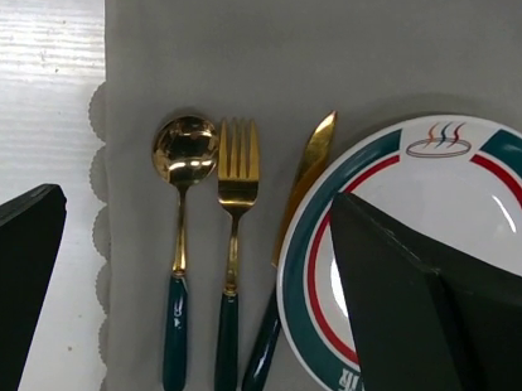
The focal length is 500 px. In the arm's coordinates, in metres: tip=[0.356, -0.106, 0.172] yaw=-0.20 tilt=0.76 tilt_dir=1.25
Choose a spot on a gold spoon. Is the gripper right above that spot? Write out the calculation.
Gold spoon: at (184, 146)
Where the gripper would land: (178, 144)
Gap right in the picture ≈ 0.003 m
Gap up in the picture ≈ -0.001 m
Picture right, in the arm's axes = (cos(yaw), sin(yaw)) = (cos(-0.20), sin(-0.20)) = (0.980, -0.199)
Picture up, in the arm's axes = (-sin(yaw), cos(yaw)) = (0.199, 0.980)
Move = gap right × picture right + gap up × picture up = 0.003 × (0.980, -0.199) + (-0.001) × (0.199, 0.980) = (0.003, -0.002) m
New position = tip + move = (0.356, -0.106) + (0.003, -0.002) = (0.359, -0.108) m
Length of the move = √(0.003² + (-0.002)²) = 0.004 m
Lined up (within 0.02 m)? 0.004 < 0.02, so yes
